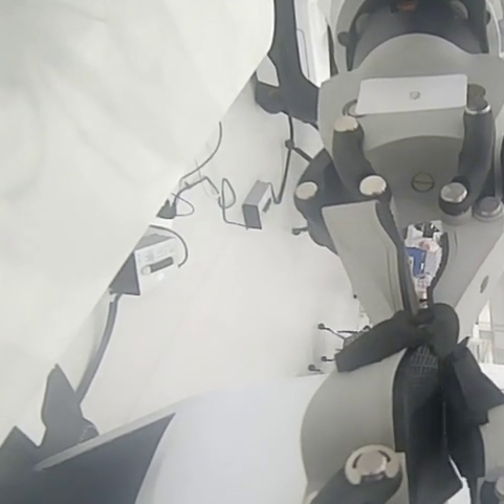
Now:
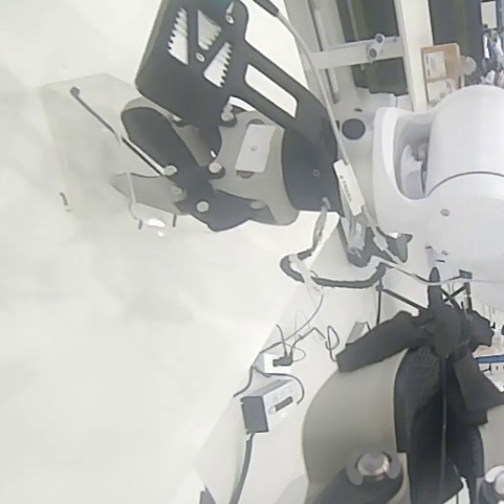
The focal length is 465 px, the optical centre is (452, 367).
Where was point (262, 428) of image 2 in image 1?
[132, 290]
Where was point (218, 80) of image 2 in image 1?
out of view
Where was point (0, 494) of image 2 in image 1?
out of view
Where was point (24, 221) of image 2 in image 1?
out of view
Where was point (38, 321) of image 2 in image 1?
out of view
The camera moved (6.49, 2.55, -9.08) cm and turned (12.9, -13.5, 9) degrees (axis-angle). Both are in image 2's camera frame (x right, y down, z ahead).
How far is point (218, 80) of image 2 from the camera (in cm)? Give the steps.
Same point in image 1: out of view, so can't triangulate
Depth by eye ≈ 23.0 cm
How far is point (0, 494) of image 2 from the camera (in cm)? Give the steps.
Same point in image 1: out of view, so can't triangulate
Depth by eye ≈ 25.1 cm
